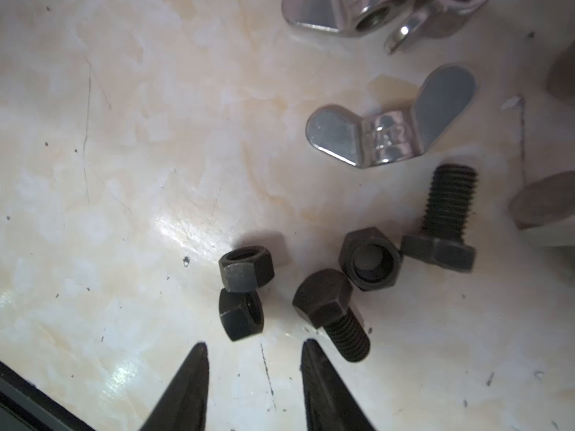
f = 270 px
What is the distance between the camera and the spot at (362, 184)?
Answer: about 0.115 m
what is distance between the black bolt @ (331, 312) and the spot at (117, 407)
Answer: about 0.136 m
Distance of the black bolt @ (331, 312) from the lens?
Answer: about 0.101 m
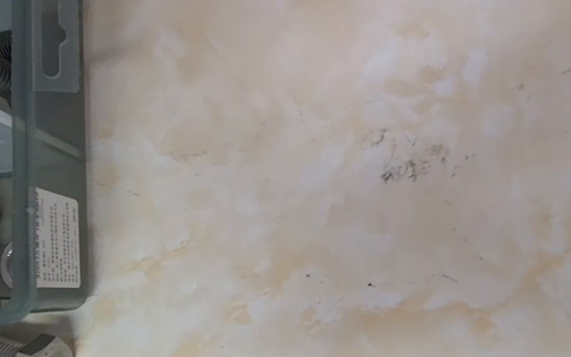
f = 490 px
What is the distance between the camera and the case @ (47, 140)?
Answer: about 0.193 m
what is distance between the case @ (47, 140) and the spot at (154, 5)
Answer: about 0.083 m
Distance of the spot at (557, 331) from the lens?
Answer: about 0.173 m
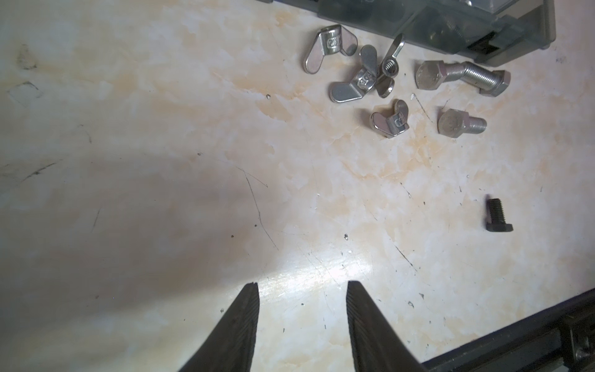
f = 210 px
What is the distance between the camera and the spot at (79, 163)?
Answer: about 0.126 m
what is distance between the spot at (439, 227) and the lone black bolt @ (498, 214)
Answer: about 0.072 m
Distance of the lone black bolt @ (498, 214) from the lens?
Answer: about 0.218 m
